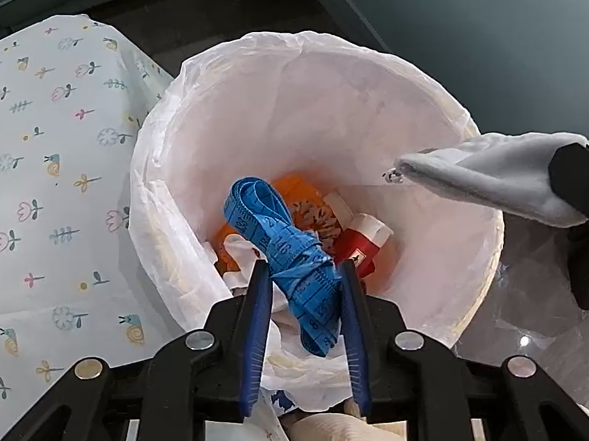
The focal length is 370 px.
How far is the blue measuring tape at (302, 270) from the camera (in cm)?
12.1
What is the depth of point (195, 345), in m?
0.076
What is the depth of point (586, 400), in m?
0.600
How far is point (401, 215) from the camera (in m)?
0.364
